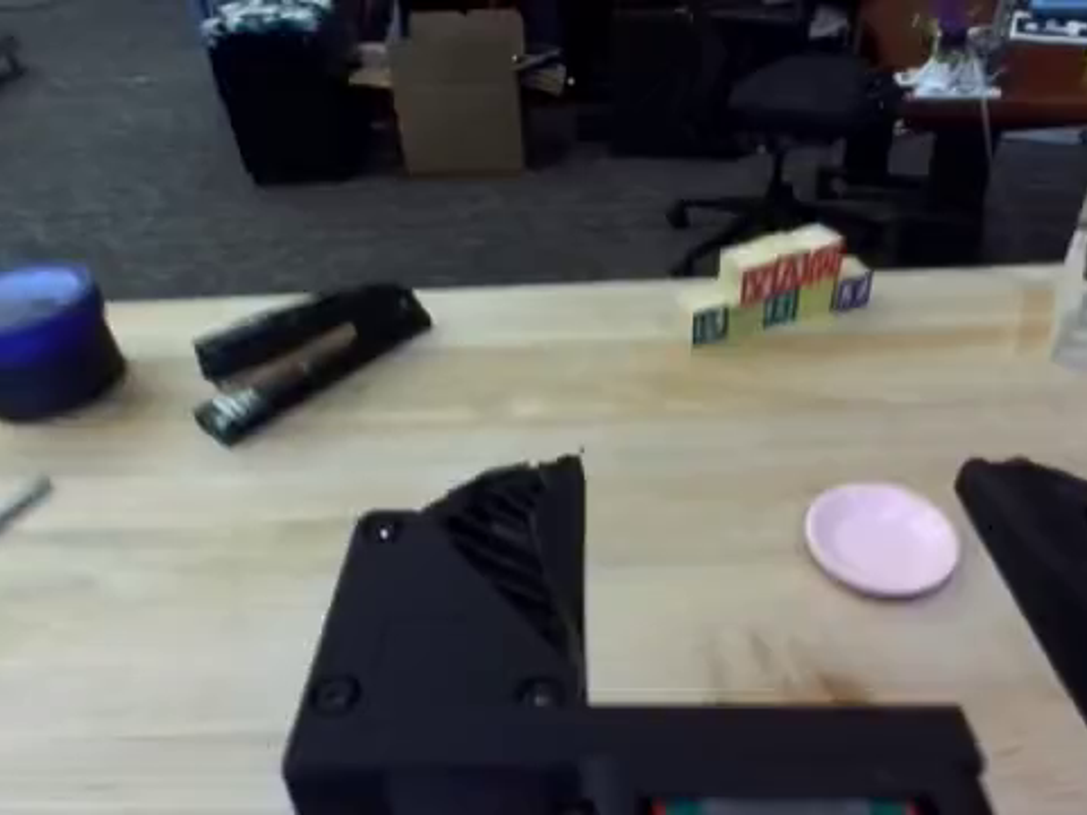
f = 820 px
How wide should I open the fingers to get around the pink plate?
(A) 1.6 inches (B) 3.2 inches (C) 0.8 inches (D) 6.7 inches
Answer: (B)
